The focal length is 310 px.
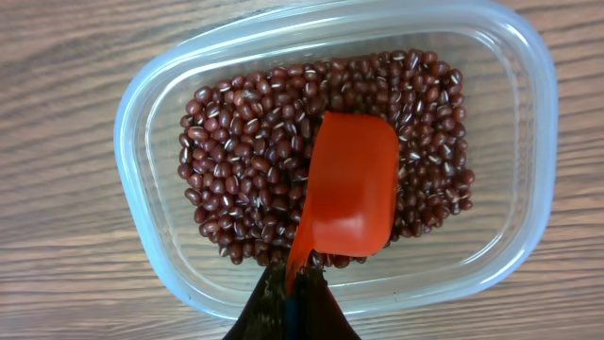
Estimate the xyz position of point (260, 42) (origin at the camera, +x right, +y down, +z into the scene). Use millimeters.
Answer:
(-21, -69, 166)

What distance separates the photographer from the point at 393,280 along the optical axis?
0.207 metres

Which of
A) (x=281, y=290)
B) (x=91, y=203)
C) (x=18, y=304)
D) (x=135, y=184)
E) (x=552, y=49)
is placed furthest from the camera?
(x=18, y=304)

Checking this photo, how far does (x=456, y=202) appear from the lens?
14.8 cm

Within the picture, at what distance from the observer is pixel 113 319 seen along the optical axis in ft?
0.724

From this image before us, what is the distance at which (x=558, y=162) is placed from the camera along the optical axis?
0.601 ft

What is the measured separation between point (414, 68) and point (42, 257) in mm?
261

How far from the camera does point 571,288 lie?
0.206 metres

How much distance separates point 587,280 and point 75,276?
34.9cm

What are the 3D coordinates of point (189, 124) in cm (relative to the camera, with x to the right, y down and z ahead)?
(-4.9, -2.0, 13.6)

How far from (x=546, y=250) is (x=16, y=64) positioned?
34.5 centimetres

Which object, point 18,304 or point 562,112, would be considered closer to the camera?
point 562,112

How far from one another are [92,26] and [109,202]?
0.343 ft

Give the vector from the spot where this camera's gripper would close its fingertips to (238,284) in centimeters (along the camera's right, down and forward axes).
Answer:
(-4.2, 4.5, 11.5)

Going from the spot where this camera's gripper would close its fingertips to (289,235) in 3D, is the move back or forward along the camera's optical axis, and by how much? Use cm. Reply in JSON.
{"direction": "forward", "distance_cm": 4.5}

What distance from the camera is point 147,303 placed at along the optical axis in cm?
21.6

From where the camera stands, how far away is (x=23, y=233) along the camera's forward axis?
204mm

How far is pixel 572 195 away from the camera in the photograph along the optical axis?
0.189 m

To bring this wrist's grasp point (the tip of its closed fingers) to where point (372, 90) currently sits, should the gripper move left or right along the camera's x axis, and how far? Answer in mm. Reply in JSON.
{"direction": "right", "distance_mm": 33}

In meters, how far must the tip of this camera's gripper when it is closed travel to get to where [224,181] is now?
0.061

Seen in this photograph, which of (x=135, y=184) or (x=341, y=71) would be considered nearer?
(x=135, y=184)

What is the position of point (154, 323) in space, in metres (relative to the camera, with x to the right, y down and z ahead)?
(-0.105, 0.112, 0.221)

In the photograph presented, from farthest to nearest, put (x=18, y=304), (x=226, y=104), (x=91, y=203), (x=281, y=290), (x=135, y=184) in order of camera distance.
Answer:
(x=18, y=304) > (x=91, y=203) > (x=226, y=104) > (x=135, y=184) > (x=281, y=290)

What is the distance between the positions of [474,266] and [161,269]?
0.191m

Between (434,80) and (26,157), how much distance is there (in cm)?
23.9

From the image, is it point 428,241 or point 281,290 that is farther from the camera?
point 428,241

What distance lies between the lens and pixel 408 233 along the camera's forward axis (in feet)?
0.499
